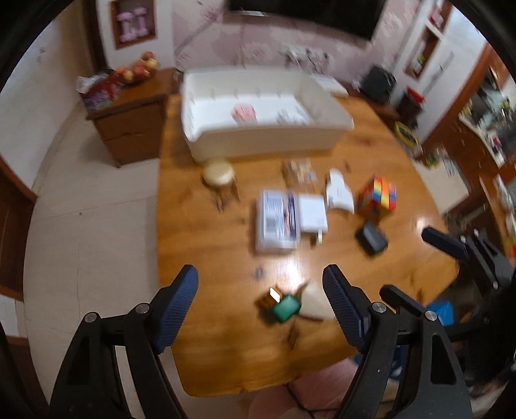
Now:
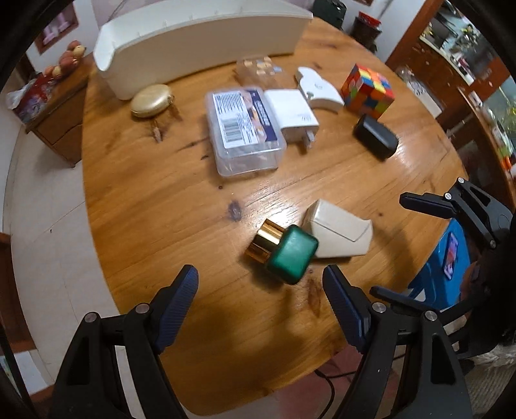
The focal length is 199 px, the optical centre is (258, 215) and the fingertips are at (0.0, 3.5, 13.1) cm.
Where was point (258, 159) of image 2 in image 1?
[282, 247]
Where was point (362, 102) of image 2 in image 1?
[369, 210]
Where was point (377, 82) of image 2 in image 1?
[385, 195]
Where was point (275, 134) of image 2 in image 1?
[296, 234]
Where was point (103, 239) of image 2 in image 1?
[167, 264]
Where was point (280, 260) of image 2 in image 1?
[277, 310]
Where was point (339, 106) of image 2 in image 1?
[349, 213]
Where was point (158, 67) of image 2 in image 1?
[228, 148]
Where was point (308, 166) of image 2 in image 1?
[313, 255]
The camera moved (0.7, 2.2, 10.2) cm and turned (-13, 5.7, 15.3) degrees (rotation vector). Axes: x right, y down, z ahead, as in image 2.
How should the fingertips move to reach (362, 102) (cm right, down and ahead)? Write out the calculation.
In image 1: (369, 210)
Lens distortion: too large to triangulate
Estimated depth ≈ 20.2 cm
Right of the camera ≈ 13.6 cm
Down from the camera ≈ -14.7 cm
Offset = (right, down, depth) − fingertips = (13.6, -14.7, 20.2) − (0.0, 3.5, 13.1) = (13.6, -18.2, 7.1) cm
Between the fingers? no
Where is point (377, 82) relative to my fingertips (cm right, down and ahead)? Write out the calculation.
In image 1: (385, 195)
Lens distortion: too large to triangulate
Estimated depth ≈ 17.7 cm
Right of the camera ≈ 15.3 cm
Down from the camera ≈ -17.1 cm
Offset = (right, down, depth) − fingertips = (15.3, -17.1, 17.7) − (0.0, 3.5, 13.1) = (15.3, -20.6, 4.6) cm
Between the fingers? no
